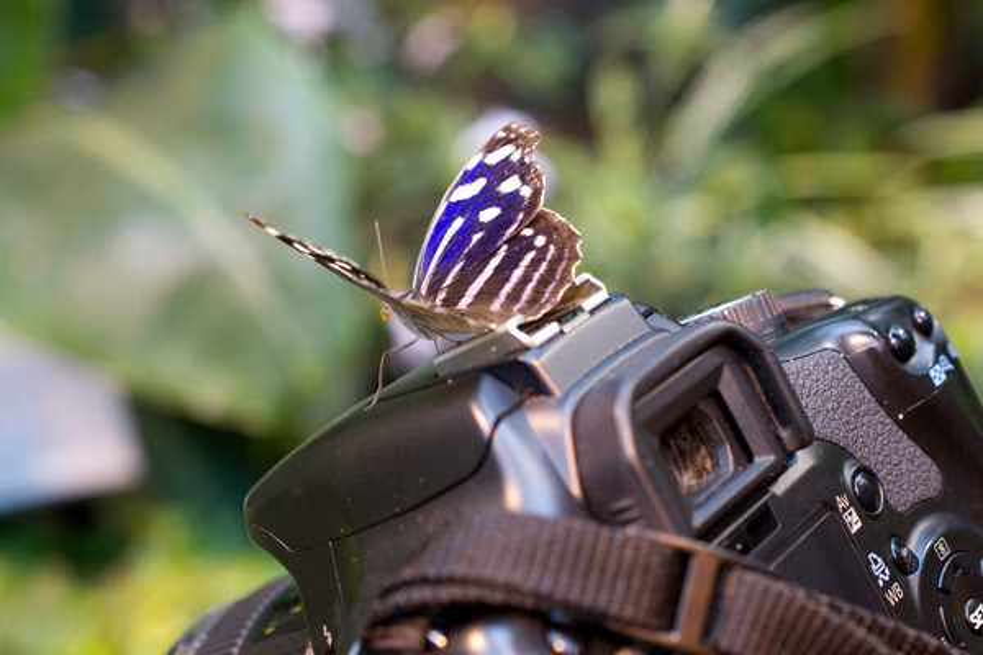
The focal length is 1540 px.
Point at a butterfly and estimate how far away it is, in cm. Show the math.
Position in the image: (479, 248)
Edge pixels: (367, 290), (561, 218)
Size in the image = sqrt((561 - 367)**2 + (290 - 218)**2) = 207 px
Physical size ~ 4.0 cm
Distance from the camera = focal length * physical size / size in the image = 1540 * 4.0 / 207 = 29.8 cm
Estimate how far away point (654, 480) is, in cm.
25.4
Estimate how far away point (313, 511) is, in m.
0.282
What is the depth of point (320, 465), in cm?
28.2
